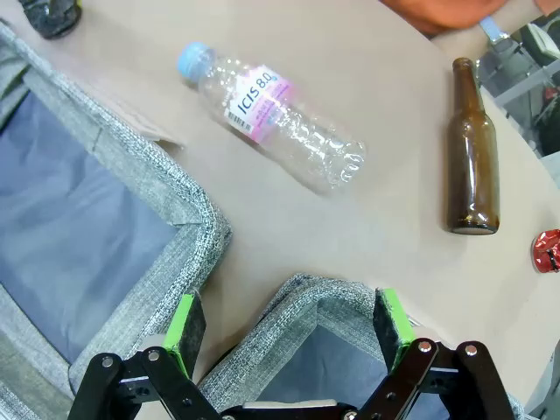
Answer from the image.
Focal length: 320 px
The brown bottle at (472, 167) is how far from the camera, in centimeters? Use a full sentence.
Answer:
The z-distance from the camera to the brown bottle at (472, 167) is 26 centimetres.
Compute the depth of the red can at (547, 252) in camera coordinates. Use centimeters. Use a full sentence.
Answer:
Seen from the camera, the red can at (547, 252) lies at a depth of 28 centimetres.
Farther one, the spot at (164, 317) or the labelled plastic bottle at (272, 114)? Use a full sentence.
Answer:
Between the spot at (164, 317) and the labelled plastic bottle at (272, 114), the object deeper in the scene is the labelled plastic bottle at (272, 114).
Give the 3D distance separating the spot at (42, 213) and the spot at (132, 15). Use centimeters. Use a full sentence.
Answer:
Going straight from the spot at (42, 213) to the spot at (132, 15) covers 23 centimetres.
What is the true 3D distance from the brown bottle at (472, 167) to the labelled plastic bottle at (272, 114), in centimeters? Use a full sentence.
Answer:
Going straight from the brown bottle at (472, 167) to the labelled plastic bottle at (272, 114) covers 19 centimetres.
